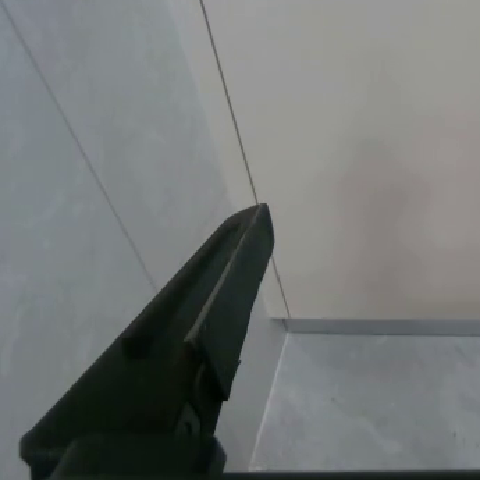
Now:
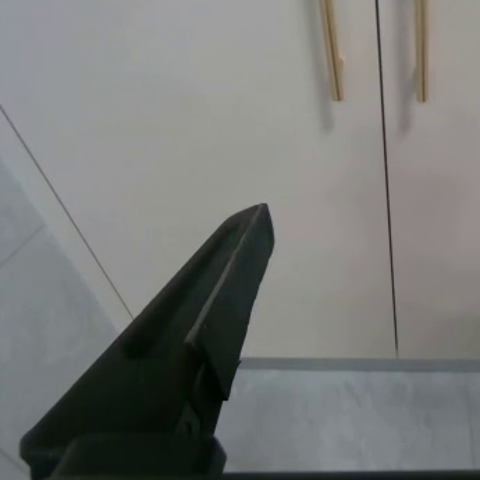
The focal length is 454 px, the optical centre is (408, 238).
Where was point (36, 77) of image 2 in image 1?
[293, 46]
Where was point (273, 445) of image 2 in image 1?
[398, 402]
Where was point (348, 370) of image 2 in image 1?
[454, 337]
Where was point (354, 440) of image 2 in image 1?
[472, 397]
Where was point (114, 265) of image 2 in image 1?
[297, 224]
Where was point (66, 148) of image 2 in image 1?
[294, 111]
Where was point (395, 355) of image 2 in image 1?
out of view
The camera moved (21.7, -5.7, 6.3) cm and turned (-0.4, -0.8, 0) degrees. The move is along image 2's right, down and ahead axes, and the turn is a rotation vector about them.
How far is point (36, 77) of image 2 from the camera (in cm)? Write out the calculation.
In image 1: (293, 46)
Lens distortion: small
Without the rotation = (293, 46) rotated by (0.4, 0.8, 0) degrees = (299, 43)
Parallax in x = 299 - 36 = 263 px
Pixels from centre = 299 - 408 = -109 px
Depth = (focal length × move right - pixels from centre × move ahead) / parallax = (454 × 21.7 - (-109) × 6.3) / 263 = (9851.8 - (-686.7)) / 263 = 10538.5 / 263 = 40.1 cm
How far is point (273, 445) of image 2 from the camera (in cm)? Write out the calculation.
In image 1: (398, 402)
Lens distortion: small
Without the rotation = (398, 402) rotated by (0.4, 0.8, 0) degrees = (404, 398)
Parallax in x = 404 - 273 = 131 px
Pixels from centre = 404 - 408 = -4 px
Depth = (focal length × move right - pixels from centre × move ahead) / parallax = (454 × 21.7 - (-4) × 6.3) / 131 = (9851.8 - (-25.2)) / 131 = 9877 / 131 = 75.4 cm
